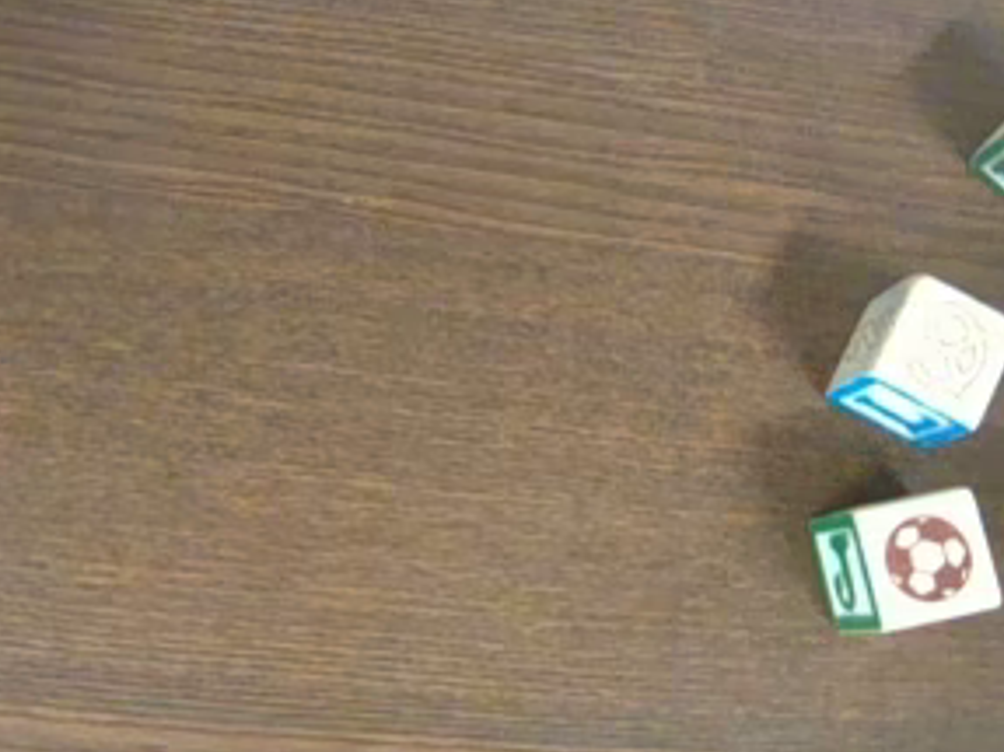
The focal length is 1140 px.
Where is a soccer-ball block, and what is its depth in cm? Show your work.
Pixel: (907, 571)
Opposite edges: (825, 580), (986, 546)
Size in pixels = √((986 − 825)² + (580 − 546)²) = 165 px
Real size ≈ 3.9 cm
Distance from the camera = focal length × real size ÷ size in pixels = 1140 × 3.9 ÷ 165 = 26.9 cm
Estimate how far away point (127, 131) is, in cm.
32.1
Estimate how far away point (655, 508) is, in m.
0.305
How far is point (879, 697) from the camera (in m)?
0.298
